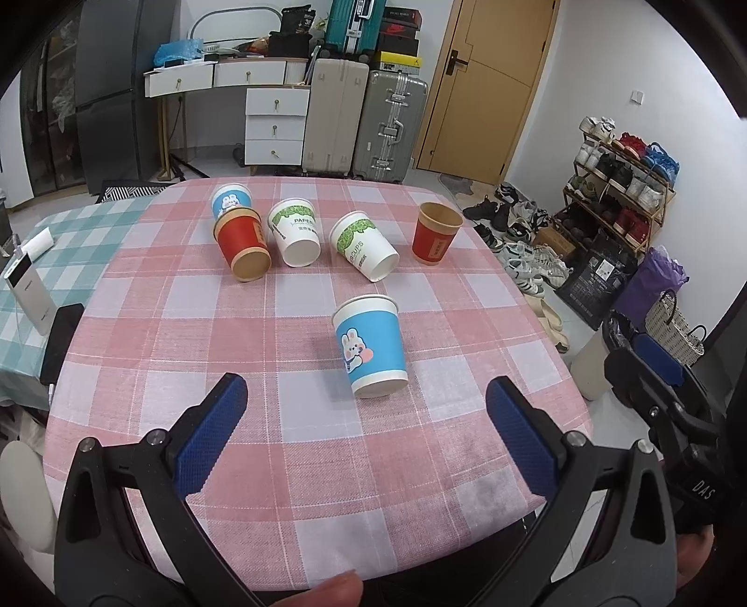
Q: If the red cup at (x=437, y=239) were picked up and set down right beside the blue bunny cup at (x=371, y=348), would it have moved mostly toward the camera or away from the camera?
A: Toward the camera
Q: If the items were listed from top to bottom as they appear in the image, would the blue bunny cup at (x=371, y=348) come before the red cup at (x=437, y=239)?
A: No
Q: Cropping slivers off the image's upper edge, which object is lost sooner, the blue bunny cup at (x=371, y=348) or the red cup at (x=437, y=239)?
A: The red cup
